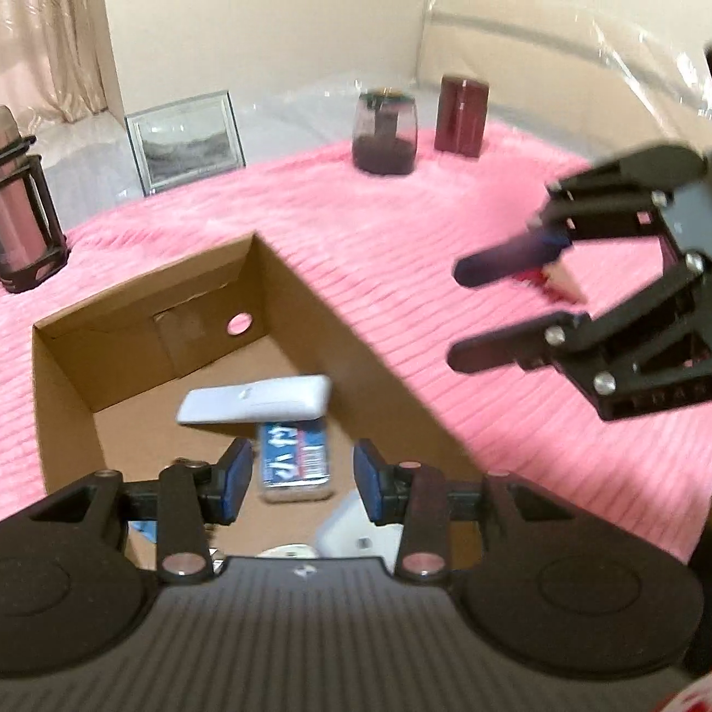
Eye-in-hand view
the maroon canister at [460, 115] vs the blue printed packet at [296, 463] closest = blue printed packet
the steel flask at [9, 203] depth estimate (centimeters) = 44.3
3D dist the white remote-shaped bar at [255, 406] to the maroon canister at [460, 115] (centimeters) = 78.5
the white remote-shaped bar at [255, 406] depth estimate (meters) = 0.322
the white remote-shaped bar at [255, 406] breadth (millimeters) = 34
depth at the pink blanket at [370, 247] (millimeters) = 532
